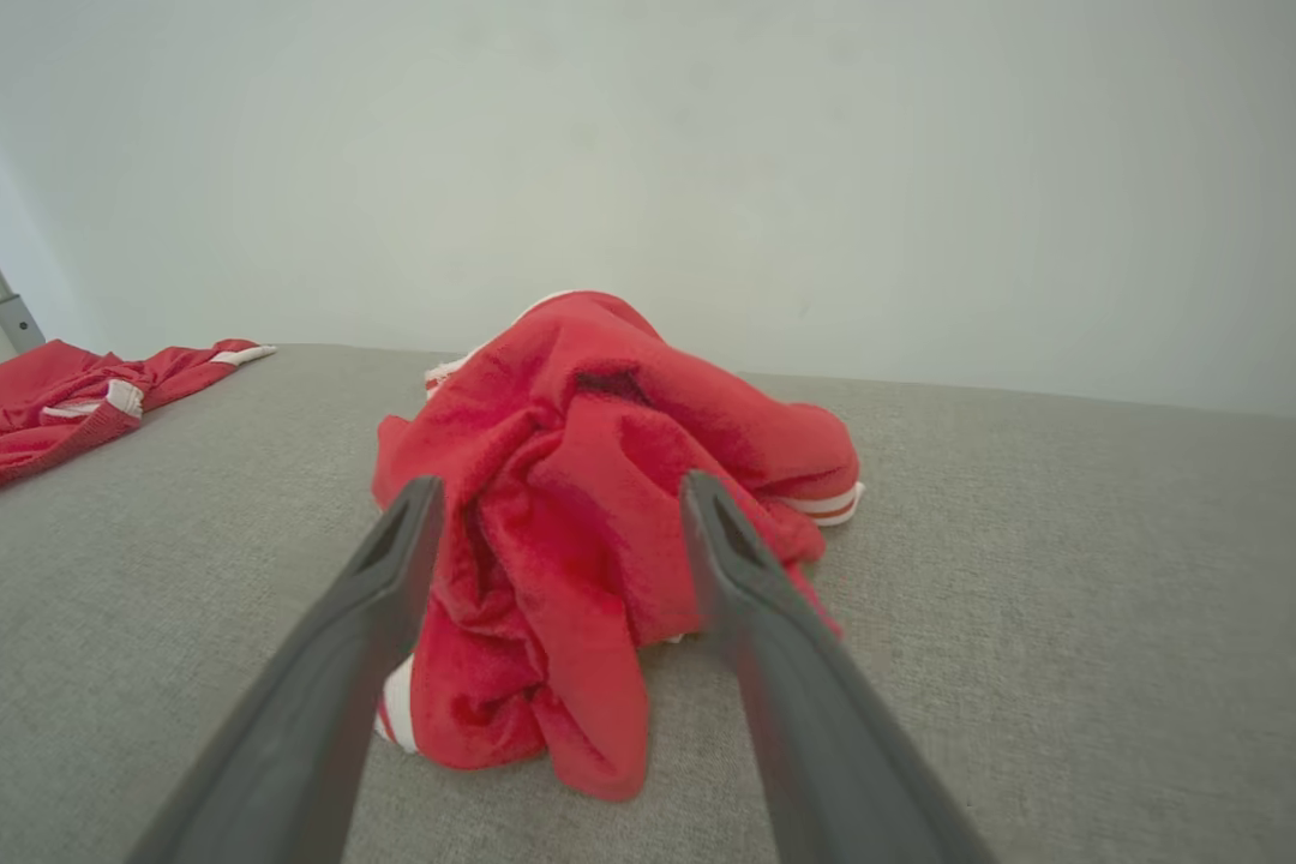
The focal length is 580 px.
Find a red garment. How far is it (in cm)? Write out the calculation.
Pixel: (564, 427)
Edges: (461, 767), (685, 354)
Span in the image = √((685 - 461)² + (767 - 354)²) = 470 px
Physical span ≈ 13.2 cm
Depth = focal length × physical span / span in the image = 580 × 13.2 / 470 = 16.3 cm
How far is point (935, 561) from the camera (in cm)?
21.9
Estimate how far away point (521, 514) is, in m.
0.165
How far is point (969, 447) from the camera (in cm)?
28.3
